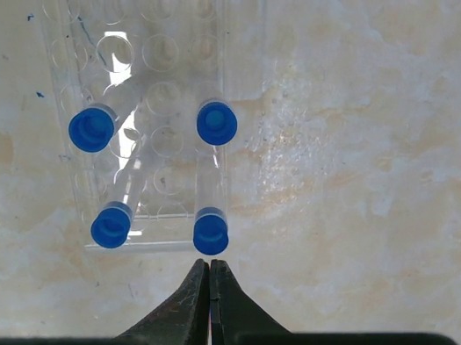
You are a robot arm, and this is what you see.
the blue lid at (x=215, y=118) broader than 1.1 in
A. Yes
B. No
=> B. No
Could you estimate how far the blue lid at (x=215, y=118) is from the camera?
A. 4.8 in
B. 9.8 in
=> A. 4.8 in
